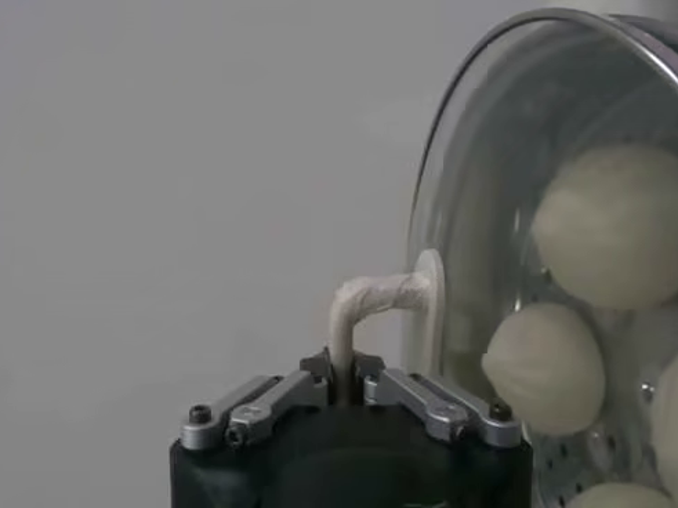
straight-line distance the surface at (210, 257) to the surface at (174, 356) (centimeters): 11
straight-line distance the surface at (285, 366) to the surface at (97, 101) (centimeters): 33
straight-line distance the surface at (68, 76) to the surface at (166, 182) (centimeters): 14
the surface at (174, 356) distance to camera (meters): 0.47
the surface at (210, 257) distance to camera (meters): 0.47
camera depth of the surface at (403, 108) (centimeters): 48
